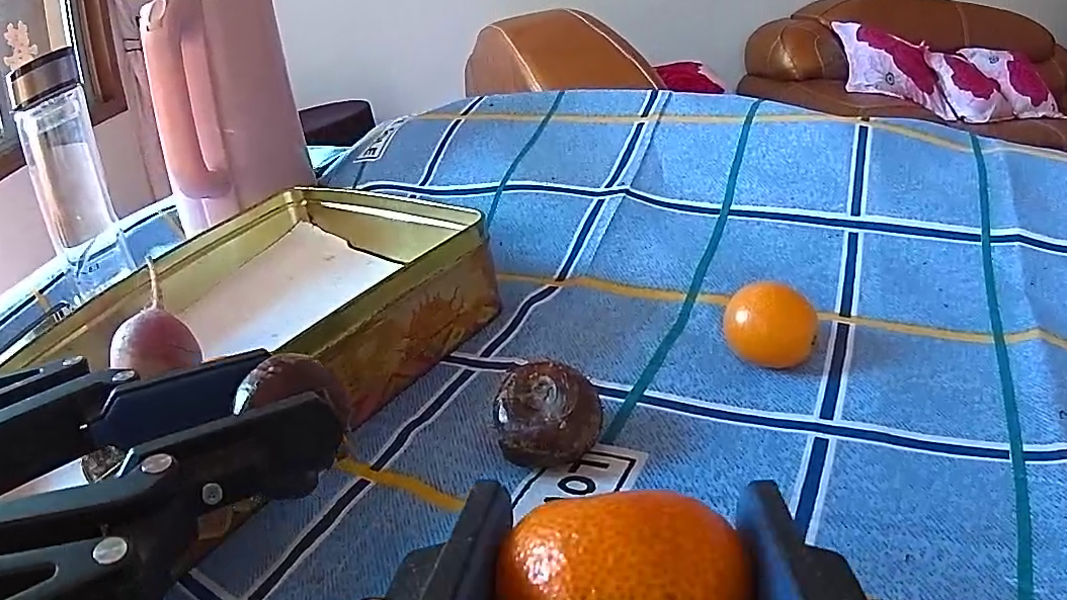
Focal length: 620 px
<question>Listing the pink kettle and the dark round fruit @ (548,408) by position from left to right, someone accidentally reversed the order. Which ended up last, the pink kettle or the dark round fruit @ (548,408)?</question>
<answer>The pink kettle</answer>
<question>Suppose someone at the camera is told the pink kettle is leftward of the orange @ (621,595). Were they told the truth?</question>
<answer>Yes</answer>
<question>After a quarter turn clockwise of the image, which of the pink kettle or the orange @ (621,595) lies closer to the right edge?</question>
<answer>The pink kettle</answer>
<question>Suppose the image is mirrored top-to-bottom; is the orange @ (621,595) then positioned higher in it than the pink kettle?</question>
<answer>Yes</answer>
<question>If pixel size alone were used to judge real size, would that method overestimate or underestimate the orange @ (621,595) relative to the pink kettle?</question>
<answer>Overestimate</answer>
